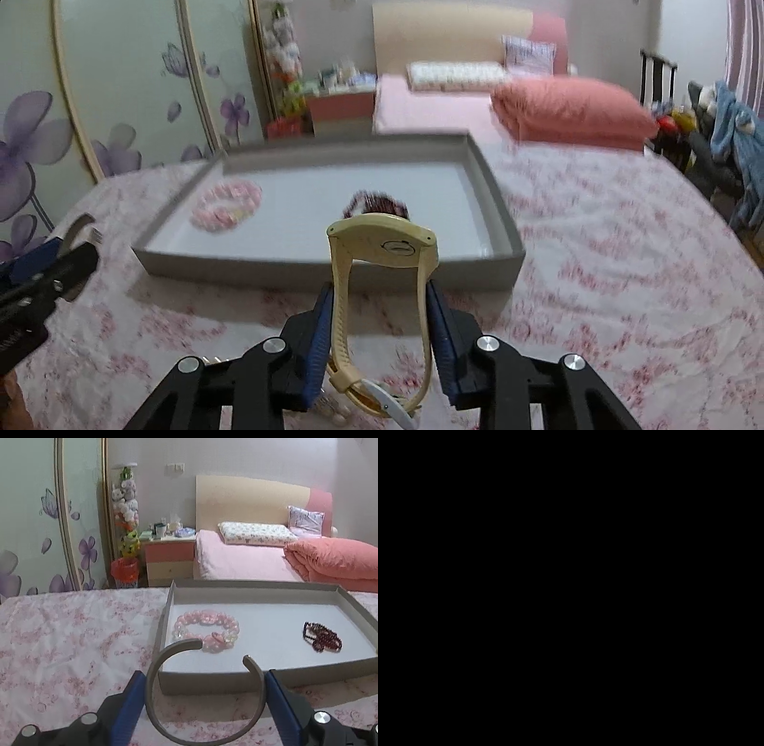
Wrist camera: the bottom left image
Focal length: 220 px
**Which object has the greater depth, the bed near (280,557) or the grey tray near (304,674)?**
bed

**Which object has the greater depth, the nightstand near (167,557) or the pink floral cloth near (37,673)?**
nightstand

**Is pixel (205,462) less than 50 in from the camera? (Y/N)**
N

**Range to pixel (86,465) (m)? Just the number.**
1.485

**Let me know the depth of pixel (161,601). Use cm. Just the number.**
38.4

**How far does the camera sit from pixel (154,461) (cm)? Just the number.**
187.2

